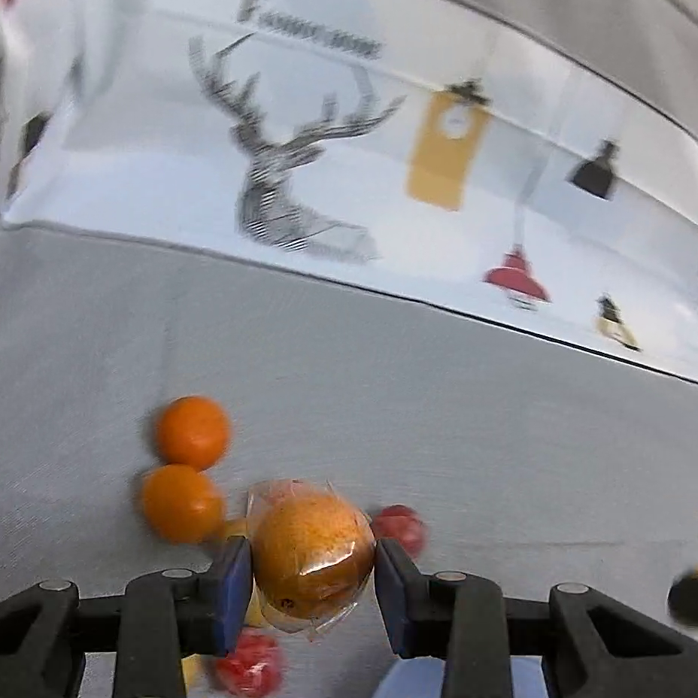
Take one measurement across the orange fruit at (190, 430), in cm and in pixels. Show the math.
Real size ≈ 3.9 cm
Edges: (157, 423), (229, 439)
Apparent size = √((229 − 157)² + (439 − 423)²) = 74 px
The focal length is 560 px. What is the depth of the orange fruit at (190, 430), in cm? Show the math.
Distance = focal length × real size ÷ apparent size = 560 × 3.9 ÷ 74 = 29.5 cm
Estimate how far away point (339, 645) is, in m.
0.27
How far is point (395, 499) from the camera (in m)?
0.33
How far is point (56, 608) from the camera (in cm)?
8.3
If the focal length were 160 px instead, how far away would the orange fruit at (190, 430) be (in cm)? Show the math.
Distance = focal length × real size ÷ apparent size = 160 × 3.9 ÷ 74 = 8.4 cm
